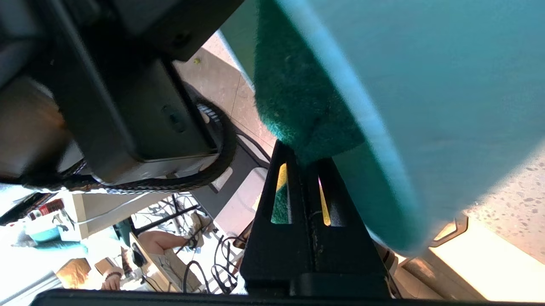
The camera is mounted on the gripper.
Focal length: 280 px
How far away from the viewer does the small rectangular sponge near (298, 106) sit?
0.102 m.
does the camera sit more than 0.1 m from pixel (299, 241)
No
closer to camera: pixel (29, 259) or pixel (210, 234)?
Pixel (210, 234) is nearer the lens.
